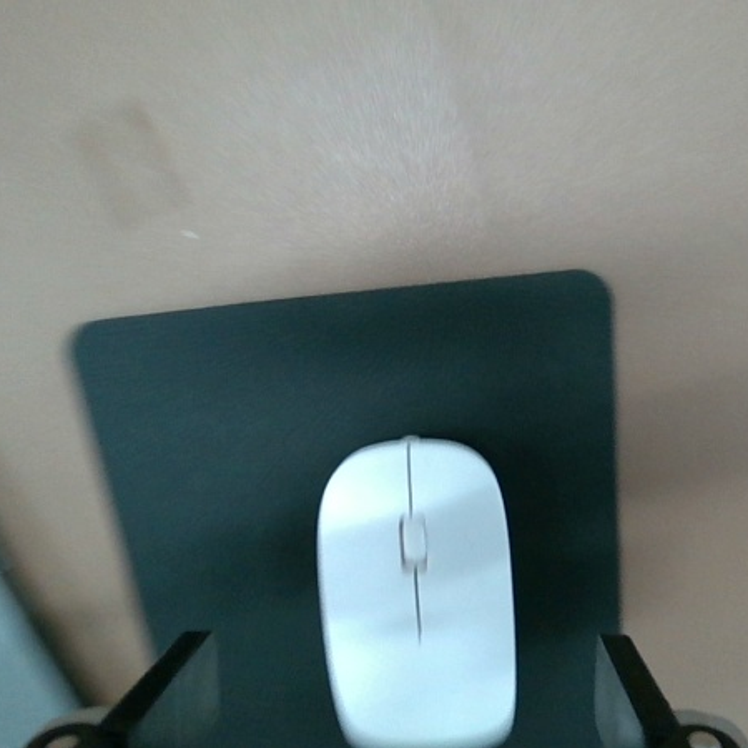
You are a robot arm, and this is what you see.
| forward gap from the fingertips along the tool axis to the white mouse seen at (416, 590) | 2.9 centimetres |
